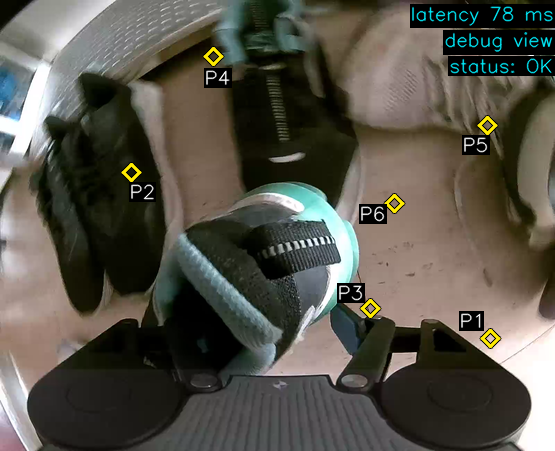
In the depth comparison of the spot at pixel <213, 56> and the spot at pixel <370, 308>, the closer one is the spot at pixel <370, 308>.
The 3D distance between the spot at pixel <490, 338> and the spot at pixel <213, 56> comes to 17.6 in.
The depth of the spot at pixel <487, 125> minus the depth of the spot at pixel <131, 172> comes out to -2.0 in.
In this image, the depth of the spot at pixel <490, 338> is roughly 7.1 in.
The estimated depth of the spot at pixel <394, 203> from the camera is 8.4 in.
